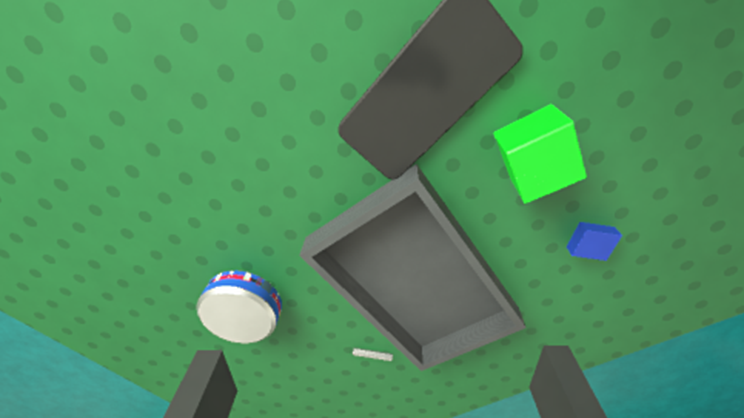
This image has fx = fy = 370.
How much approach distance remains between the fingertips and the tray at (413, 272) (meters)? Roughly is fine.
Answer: Roughly 0.23 meters
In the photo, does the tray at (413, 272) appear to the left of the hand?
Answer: No
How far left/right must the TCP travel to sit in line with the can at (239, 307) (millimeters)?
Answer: Left by 149 millimeters
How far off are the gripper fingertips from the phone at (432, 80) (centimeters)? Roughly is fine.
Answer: Roughly 23 centimeters
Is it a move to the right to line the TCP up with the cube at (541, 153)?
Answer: Yes
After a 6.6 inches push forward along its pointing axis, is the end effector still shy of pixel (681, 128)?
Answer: Yes
